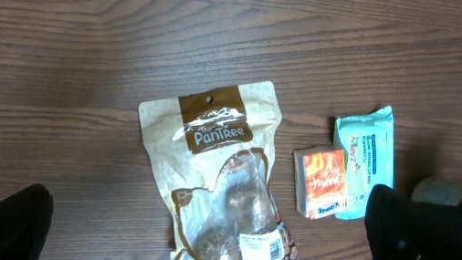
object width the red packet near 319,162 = 55 millimeters
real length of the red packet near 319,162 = 78 millimeters
